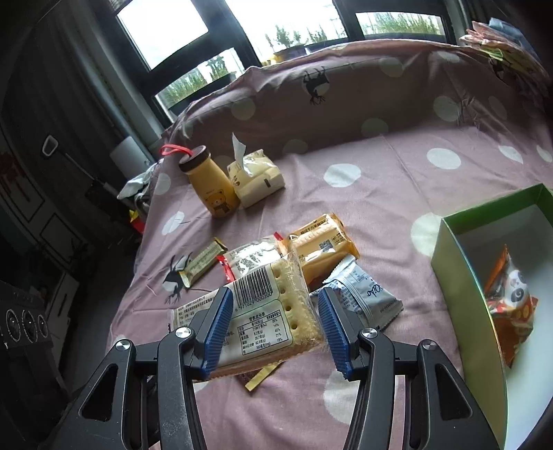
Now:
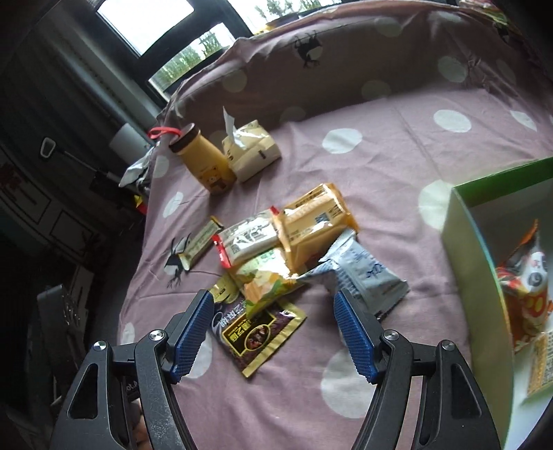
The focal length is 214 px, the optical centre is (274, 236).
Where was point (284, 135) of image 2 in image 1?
[288, 166]
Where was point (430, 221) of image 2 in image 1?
[421, 248]
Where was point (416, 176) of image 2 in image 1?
[409, 210]
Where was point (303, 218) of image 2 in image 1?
[308, 244]
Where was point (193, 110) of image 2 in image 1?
[200, 132]
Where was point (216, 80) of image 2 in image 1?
[225, 105]
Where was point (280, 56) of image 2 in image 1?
[289, 89]
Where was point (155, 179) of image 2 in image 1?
[156, 196]
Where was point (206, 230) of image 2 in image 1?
[209, 250]
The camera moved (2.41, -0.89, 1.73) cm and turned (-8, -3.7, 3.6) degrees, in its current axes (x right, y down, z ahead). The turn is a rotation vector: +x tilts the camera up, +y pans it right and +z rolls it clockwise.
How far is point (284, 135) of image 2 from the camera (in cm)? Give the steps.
In image 1: (288, 166)
Lens distortion: too large to triangulate
Depth by eye ≈ 38.4 cm
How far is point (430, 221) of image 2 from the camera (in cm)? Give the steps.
In image 1: (421, 248)
Lens distortion: too large to triangulate
Depth by eye ≈ 17.6 cm
